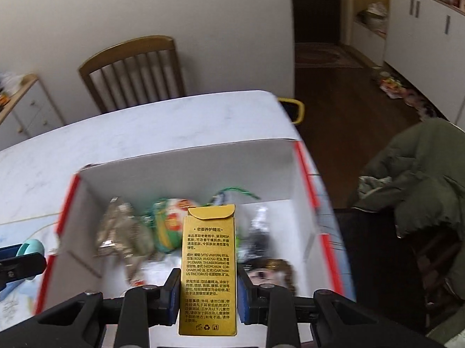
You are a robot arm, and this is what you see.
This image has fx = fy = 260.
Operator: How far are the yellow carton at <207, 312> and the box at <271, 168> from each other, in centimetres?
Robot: 23 cm
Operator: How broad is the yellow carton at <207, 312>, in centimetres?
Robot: 3 cm
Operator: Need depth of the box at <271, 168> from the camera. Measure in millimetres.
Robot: 312 mm
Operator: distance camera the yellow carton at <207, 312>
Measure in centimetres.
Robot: 12 cm
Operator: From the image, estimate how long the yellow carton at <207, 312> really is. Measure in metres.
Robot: 0.07 m
